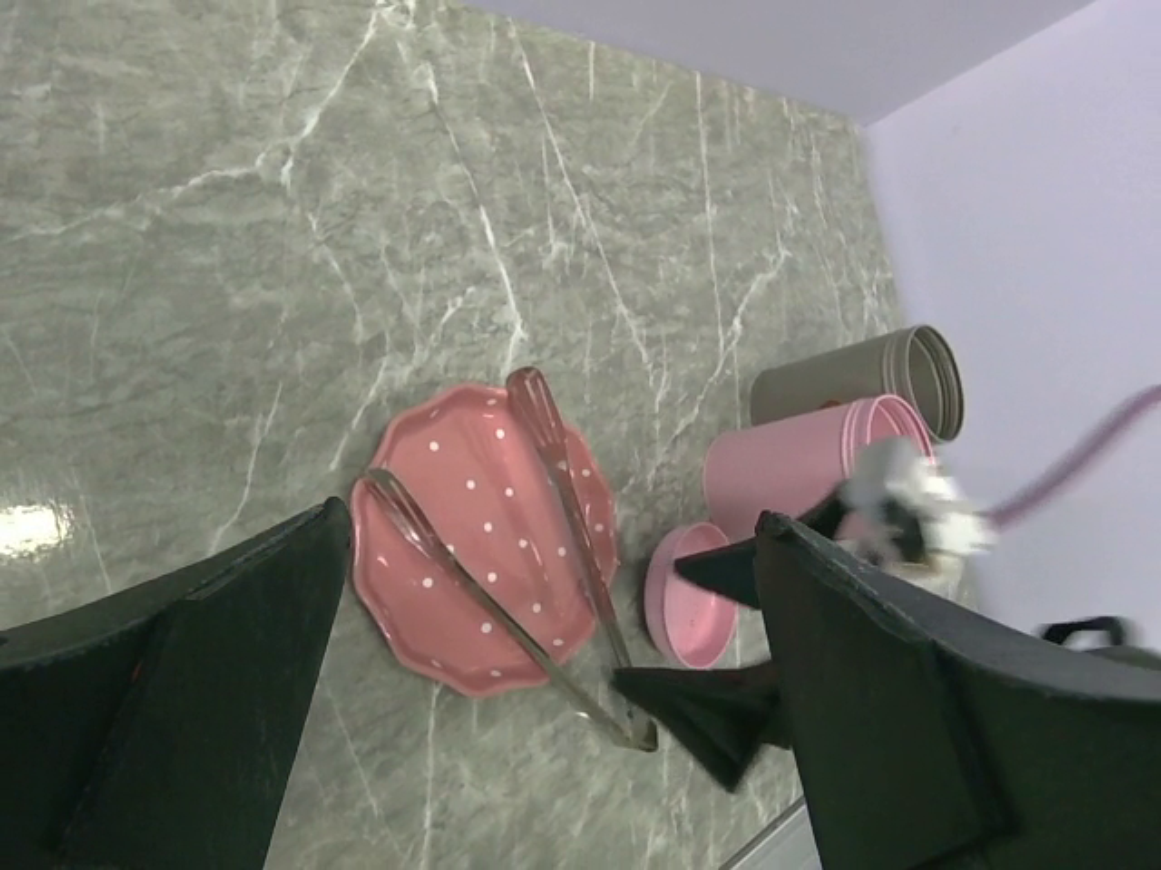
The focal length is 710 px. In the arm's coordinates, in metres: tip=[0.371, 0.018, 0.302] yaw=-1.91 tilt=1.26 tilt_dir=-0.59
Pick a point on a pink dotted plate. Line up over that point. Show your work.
Pink dotted plate: pixel (458, 448)
Going straight down, the gripper lands at: (228, 592)
Error right in the picture ≈ 0.123 m
Error up in the picture ≈ 0.100 m
Picture right, in the arm's axes = (cos(yaw), sin(yaw)) = (cos(-1.91), sin(-1.91)) = (-0.333, -0.943)
Picture up, in the arm's axes = (-sin(yaw), cos(yaw)) = (0.943, -0.333)
Move = error right × picture right + error up × picture up = 0.123 × (-0.333, -0.943) + 0.100 × (0.943, -0.333) = (0.053, -0.149) m
Target = tip + move = (0.371, 0.018) + (0.053, -0.149) = (0.424, -0.131) m
Distance to move = √(0.053² + (-0.149)²) = 0.158 m
Lined up already (within 0.02 m)? 0.158 ≥ 0.02, so no
